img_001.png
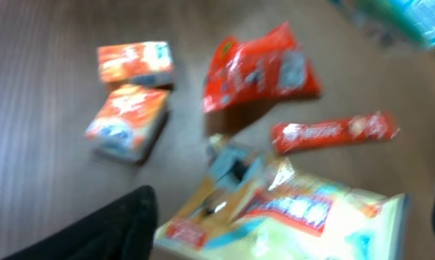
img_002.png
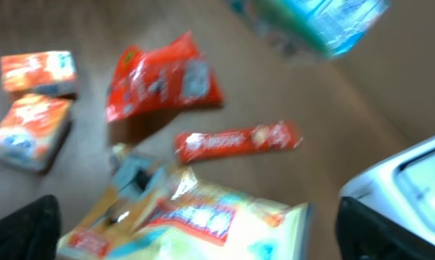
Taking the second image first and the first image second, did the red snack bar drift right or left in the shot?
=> Right.
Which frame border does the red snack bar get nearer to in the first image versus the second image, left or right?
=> Right.
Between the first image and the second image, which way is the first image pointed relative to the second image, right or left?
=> Left.
